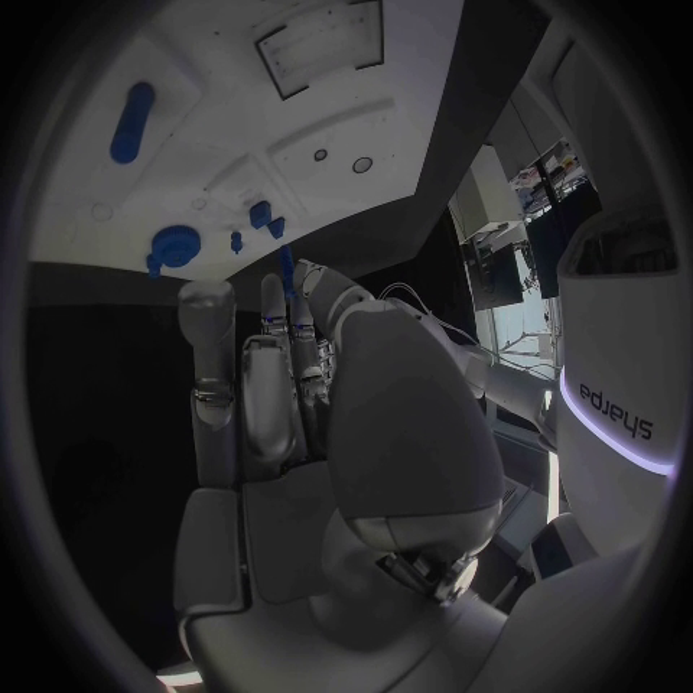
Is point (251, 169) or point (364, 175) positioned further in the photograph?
point (364, 175)

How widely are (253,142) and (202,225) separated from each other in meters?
0.111

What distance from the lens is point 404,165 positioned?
0.191 meters

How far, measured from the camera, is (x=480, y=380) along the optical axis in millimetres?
451

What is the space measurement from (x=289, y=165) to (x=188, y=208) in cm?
11.0

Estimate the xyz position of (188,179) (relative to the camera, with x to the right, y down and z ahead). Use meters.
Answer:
(-0.134, -0.117, 0.114)

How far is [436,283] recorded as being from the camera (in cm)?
116.1

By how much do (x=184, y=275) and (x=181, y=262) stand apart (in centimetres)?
8.4

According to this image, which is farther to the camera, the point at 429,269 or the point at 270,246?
the point at 429,269

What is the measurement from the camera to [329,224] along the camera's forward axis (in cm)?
28.7

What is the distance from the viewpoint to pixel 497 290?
1138 millimetres

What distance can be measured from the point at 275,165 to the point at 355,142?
0.077m

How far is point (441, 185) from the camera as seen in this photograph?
0.245 metres

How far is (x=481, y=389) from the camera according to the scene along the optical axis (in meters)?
0.446

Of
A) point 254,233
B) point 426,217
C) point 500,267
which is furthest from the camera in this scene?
point 500,267

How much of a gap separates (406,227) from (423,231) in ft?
0.257

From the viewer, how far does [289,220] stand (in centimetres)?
23.6

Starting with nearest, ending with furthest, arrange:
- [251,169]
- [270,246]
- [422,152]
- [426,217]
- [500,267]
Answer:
[251,169] < [422,152] < [270,246] < [426,217] < [500,267]

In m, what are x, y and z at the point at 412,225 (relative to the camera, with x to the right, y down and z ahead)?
(0.154, -0.211, 0.378)

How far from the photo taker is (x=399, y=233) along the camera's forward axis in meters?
0.397

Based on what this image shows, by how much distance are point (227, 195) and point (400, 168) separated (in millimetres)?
200

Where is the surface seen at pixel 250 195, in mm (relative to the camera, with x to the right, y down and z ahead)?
(-95, -126, 167)

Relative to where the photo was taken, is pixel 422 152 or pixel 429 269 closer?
pixel 422 152
